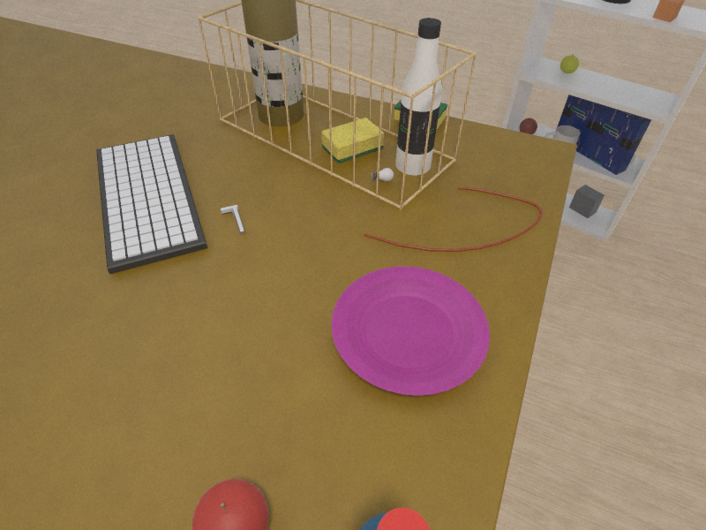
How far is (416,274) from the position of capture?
621 mm

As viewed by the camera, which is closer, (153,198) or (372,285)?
(372,285)

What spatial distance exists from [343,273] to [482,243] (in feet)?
0.679

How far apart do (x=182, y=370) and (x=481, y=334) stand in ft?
1.133

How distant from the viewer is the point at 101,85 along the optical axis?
1002mm

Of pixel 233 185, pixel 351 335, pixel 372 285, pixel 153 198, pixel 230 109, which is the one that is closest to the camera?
pixel 351 335

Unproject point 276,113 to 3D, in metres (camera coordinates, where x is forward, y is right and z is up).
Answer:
(0.876, -0.140, 0.278)

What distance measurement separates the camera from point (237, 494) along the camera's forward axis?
39.5cm

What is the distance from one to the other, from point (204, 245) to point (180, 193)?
121 mm

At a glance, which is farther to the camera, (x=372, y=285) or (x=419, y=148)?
(x=419, y=148)

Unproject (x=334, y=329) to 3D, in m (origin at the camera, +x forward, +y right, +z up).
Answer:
(0.558, -0.021, -0.075)

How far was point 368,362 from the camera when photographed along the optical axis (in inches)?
21.01

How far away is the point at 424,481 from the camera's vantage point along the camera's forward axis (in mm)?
457

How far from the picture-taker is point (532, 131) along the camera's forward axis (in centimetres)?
183.5

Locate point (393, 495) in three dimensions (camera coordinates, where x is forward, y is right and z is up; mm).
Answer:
(448, 38, -217)

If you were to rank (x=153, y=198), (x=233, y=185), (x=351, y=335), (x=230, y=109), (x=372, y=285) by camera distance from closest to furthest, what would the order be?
(x=351, y=335), (x=372, y=285), (x=153, y=198), (x=233, y=185), (x=230, y=109)

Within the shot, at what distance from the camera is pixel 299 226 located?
0.705 meters

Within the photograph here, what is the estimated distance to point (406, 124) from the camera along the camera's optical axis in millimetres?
736

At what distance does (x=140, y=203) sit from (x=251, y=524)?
1.647ft

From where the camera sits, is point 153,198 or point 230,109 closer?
point 153,198

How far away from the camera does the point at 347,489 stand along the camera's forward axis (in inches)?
17.77

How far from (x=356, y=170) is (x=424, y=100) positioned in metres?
0.166

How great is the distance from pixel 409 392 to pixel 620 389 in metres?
1.200
